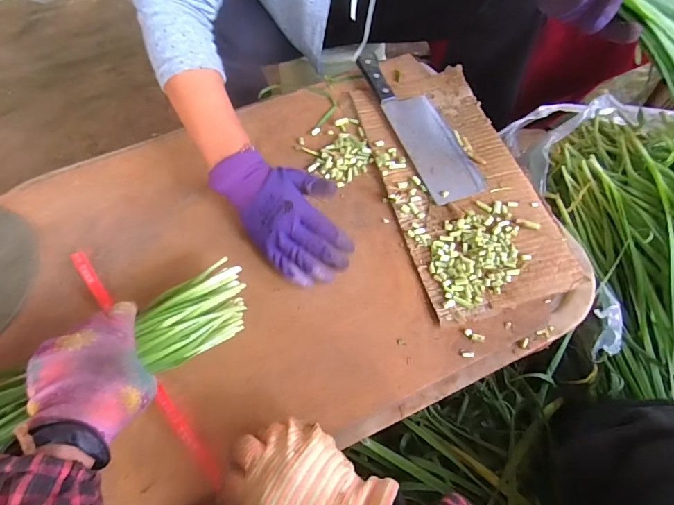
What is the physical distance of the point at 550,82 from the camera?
0.847 meters

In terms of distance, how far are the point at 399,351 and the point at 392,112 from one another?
0.321 metres

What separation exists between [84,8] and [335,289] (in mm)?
1533

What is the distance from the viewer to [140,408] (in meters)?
0.327

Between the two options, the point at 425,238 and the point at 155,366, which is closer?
the point at 155,366

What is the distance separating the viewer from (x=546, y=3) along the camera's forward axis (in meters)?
0.392

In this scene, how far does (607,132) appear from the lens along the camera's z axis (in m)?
0.551

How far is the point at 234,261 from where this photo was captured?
17.90 inches

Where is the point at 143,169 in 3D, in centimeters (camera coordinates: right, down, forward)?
(-25.8, -11.1, 52.3)

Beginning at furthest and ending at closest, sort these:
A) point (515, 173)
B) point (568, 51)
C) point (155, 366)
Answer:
point (568, 51)
point (515, 173)
point (155, 366)

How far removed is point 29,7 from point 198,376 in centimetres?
162.4

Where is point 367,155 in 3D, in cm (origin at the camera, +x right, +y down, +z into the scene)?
(4.0, -12.7, 51.6)

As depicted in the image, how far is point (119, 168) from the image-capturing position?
530 millimetres

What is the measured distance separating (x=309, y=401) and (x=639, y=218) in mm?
432

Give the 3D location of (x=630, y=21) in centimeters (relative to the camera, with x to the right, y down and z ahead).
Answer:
(27.6, -21.6, 36.8)

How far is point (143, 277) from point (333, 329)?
229mm

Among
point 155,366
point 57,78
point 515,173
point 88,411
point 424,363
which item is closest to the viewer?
point 88,411

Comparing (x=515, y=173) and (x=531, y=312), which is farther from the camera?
(x=515, y=173)

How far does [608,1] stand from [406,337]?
1.208 ft

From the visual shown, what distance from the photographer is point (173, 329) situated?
1.163ft

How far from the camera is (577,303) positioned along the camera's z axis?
0.437 m

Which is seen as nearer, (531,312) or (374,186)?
(531,312)

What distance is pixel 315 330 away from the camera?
419mm
